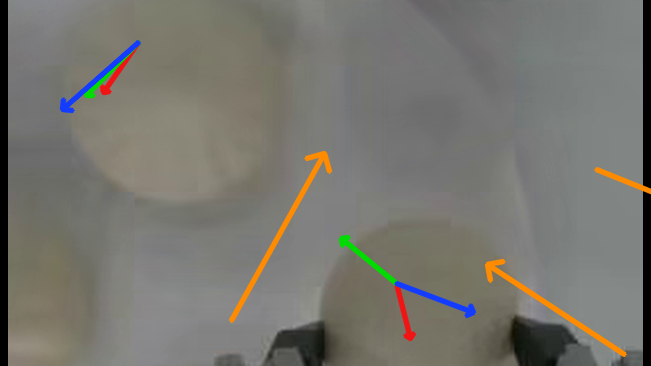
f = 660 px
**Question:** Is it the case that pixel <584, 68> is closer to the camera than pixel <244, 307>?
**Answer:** no

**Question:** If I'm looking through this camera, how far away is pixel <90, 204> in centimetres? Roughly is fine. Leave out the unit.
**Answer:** 25

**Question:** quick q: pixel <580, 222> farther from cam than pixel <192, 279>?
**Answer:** yes

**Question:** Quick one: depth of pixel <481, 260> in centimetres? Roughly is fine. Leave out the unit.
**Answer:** 22

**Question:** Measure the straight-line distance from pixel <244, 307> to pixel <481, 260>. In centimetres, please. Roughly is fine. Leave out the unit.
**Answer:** 10

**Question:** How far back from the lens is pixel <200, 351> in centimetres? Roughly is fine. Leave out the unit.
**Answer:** 27

